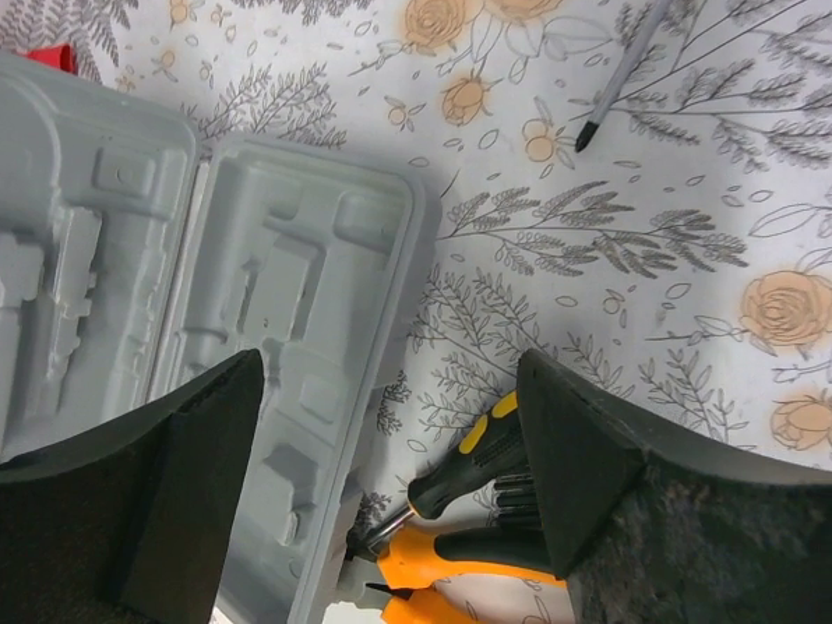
Do I correct left or right to get aligned with the stubby black-yellow screwdriver seen at (478, 466)?
Right
In the left-right direction, how far is the orange-and-black pliers seen at (476, 568) from the fingers?
Right: 1.4 inches
